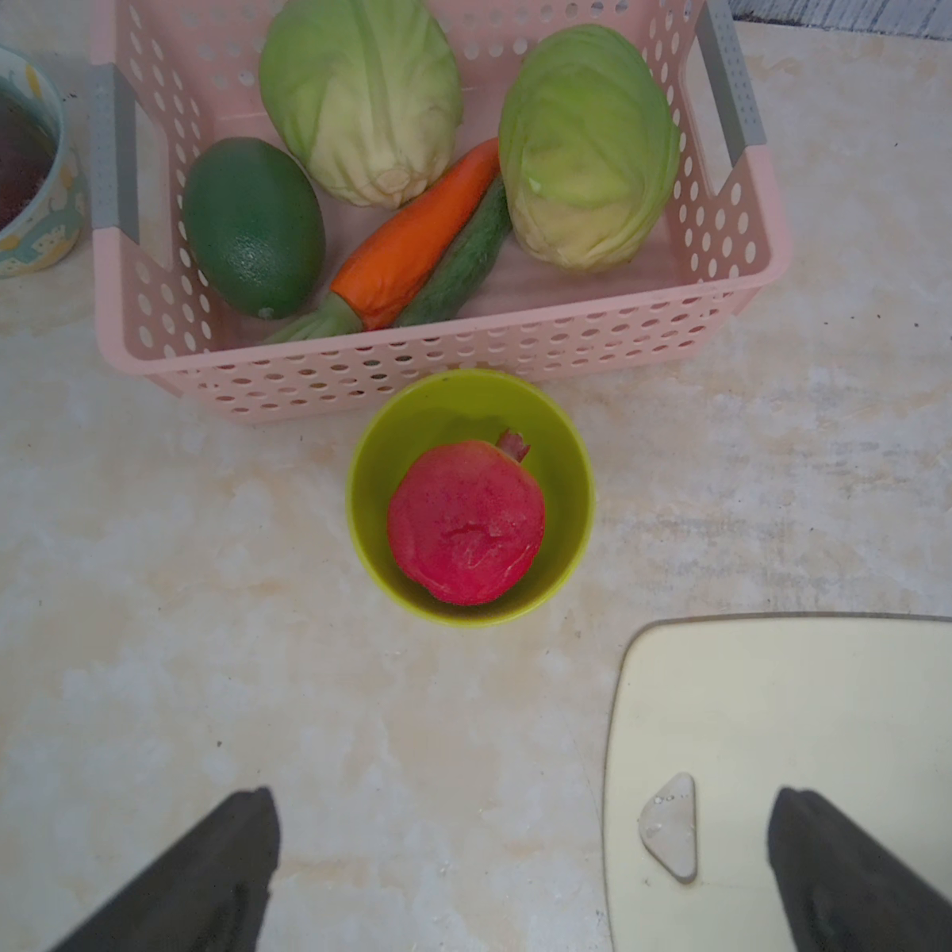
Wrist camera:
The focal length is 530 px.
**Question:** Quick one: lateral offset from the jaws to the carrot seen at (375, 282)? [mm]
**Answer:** left by 65 millimeters

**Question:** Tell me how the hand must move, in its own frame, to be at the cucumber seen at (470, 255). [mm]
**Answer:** left by 18 millimeters, then up by 67 millimeters, then forward by 250 millimeters

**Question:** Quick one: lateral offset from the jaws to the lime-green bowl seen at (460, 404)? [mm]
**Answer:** left by 21 millimeters

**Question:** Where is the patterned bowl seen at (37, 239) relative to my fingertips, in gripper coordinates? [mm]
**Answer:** left by 235 millimeters, then up by 75 millimeters, then forward by 232 millimeters

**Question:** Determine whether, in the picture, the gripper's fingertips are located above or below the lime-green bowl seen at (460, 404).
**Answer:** below

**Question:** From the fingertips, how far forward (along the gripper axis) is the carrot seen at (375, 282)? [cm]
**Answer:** 22.6 centimeters

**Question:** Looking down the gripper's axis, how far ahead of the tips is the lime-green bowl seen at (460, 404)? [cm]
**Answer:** 18.8 centimeters

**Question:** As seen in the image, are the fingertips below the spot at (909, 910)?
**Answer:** no

